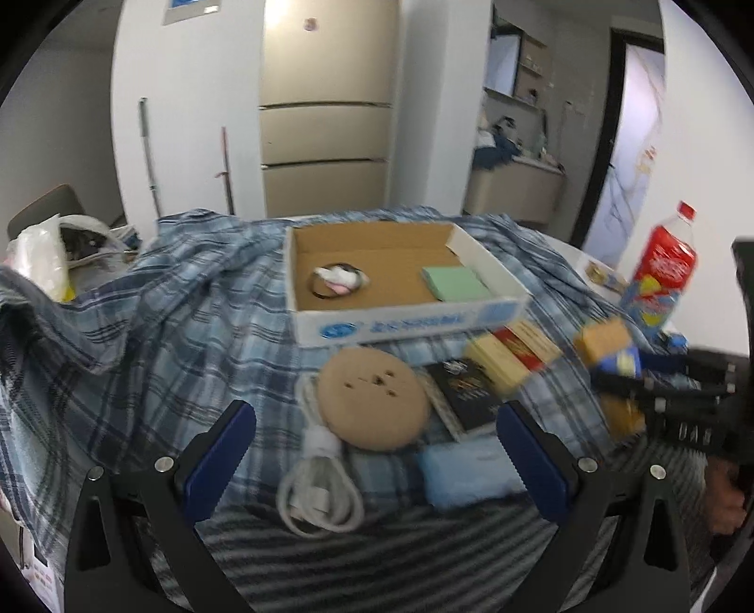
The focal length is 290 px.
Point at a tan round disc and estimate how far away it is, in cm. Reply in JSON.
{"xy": [372, 399], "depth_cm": 18.5}
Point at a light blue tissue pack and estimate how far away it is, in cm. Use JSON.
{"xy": [464, 473], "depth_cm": 14.1}
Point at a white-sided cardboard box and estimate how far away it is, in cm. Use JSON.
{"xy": [333, 326], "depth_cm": 22.9}
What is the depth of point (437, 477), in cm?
14.2
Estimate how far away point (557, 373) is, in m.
0.24
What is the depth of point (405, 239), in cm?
39.7
